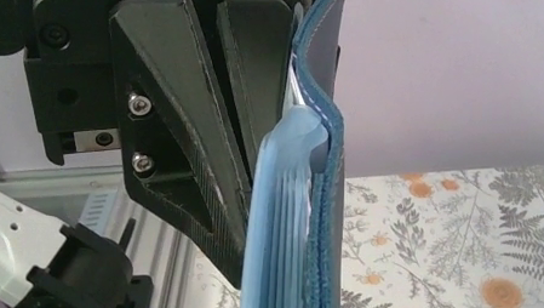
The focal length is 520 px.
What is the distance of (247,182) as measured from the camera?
116 millimetres

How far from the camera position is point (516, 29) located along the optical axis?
2.013 feet

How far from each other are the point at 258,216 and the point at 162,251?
56.0 centimetres

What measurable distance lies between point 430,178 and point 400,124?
0.271ft

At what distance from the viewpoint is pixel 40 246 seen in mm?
401

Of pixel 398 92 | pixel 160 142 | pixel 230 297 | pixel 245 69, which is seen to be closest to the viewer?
pixel 245 69

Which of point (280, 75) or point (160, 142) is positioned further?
point (160, 142)

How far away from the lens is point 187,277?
0.58m

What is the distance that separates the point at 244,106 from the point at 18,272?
32.8cm

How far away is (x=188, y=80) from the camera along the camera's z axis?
0.420 feet

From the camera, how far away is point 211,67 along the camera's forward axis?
0.13 meters

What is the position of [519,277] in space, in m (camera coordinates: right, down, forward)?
(0.261, 0.130, 0.535)

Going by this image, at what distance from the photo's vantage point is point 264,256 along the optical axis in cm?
7.5

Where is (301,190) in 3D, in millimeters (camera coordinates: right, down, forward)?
(5, 6, 84)

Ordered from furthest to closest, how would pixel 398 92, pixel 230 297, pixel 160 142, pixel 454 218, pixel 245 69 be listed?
pixel 398 92
pixel 454 218
pixel 230 297
pixel 160 142
pixel 245 69

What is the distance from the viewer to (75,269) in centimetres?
40.9

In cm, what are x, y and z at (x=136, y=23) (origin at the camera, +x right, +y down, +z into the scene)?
(-3.5, -3.3, 13.5)

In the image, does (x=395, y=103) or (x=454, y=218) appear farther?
(x=395, y=103)

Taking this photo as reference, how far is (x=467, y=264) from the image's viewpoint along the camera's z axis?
0.56 metres

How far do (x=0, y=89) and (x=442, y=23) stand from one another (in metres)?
0.56

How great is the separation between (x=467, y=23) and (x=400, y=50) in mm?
81

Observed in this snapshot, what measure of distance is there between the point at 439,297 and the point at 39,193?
1.777ft

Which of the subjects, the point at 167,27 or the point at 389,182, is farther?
the point at 389,182
